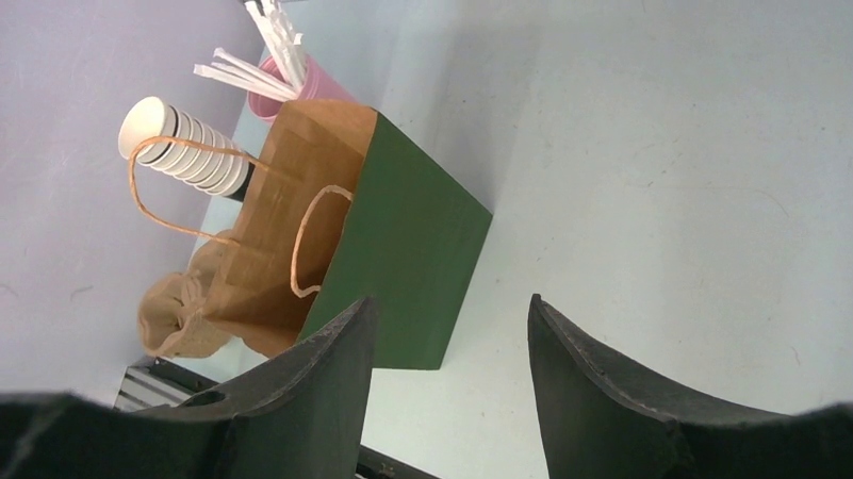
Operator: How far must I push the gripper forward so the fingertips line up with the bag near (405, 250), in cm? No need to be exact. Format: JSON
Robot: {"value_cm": 20}
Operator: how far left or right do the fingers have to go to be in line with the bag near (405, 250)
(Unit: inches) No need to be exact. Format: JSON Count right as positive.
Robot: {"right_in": -2}
